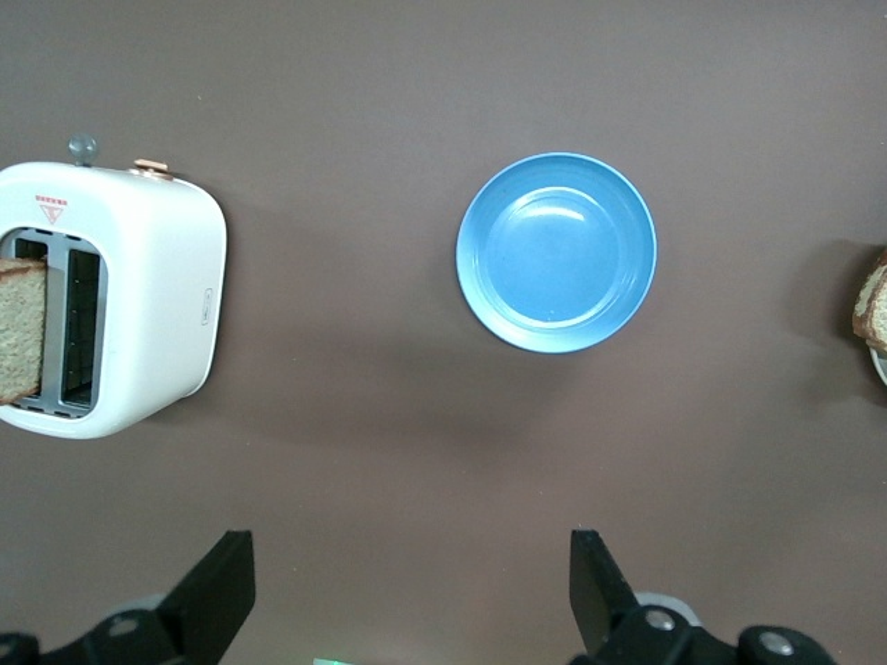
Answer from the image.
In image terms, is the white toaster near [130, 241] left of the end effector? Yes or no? Yes
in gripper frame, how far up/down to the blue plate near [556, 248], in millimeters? It's 120 millimeters up.
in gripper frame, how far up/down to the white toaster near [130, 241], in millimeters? Go 115 millimeters up.
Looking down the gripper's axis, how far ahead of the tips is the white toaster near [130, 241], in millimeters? Around 261 millimeters to go.
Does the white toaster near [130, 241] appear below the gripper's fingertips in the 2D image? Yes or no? No.
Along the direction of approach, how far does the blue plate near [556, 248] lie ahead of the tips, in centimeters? The blue plate near [556, 248]: 40.2 centimeters.
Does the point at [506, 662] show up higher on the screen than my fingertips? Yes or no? No.
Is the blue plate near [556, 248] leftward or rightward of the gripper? Going by the photo, right.
